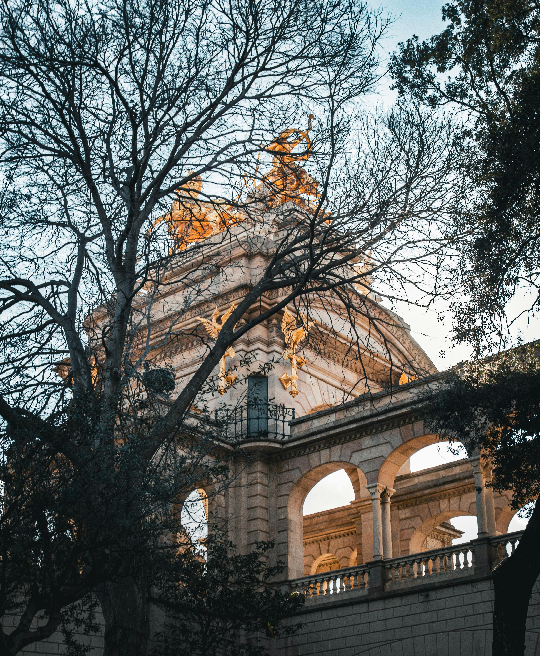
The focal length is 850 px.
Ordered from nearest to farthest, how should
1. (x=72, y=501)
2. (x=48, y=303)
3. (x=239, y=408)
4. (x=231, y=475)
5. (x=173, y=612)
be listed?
1. (x=72, y=501)
2. (x=48, y=303)
3. (x=239, y=408)
4. (x=173, y=612)
5. (x=231, y=475)

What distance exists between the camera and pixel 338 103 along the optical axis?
45.6 ft

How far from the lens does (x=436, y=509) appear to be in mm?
24500

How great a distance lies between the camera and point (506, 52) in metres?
15.1

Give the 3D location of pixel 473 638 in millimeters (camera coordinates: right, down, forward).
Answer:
(4457, 6802, 18594)

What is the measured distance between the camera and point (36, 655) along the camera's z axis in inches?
707

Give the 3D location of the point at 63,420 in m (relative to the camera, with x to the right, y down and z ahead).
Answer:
(-2.87, 1.28, 11.80)

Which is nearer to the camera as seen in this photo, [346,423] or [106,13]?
[106,13]

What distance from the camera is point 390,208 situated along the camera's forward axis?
1535 centimetres

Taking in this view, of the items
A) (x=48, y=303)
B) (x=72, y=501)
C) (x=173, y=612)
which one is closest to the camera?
(x=72, y=501)

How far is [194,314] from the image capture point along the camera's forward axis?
94.6 feet

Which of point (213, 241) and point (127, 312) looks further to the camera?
point (213, 241)

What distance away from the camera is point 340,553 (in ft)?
87.4

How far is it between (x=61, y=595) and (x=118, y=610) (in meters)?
1.51

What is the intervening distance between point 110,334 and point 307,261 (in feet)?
28.0

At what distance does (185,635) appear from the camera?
58.3ft

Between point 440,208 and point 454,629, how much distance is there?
9.62 metres

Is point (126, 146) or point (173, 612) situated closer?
point (126, 146)

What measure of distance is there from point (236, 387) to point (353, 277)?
41.9 ft

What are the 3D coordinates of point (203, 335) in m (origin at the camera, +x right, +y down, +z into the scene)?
(-1.99, 0.23, 25.41)

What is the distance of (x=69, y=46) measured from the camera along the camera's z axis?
13.3 m

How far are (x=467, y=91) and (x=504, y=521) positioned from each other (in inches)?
511

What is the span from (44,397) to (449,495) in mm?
15326
